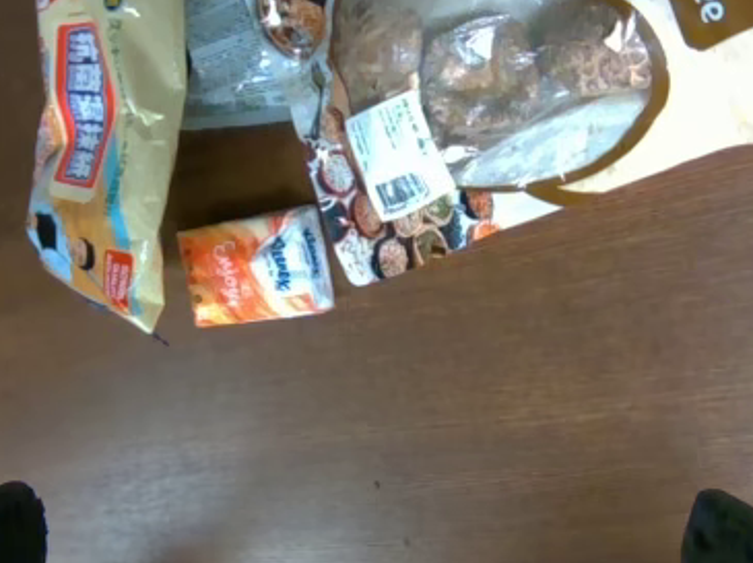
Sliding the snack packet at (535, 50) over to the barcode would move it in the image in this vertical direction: down.
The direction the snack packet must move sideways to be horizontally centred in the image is left.
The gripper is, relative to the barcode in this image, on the left.
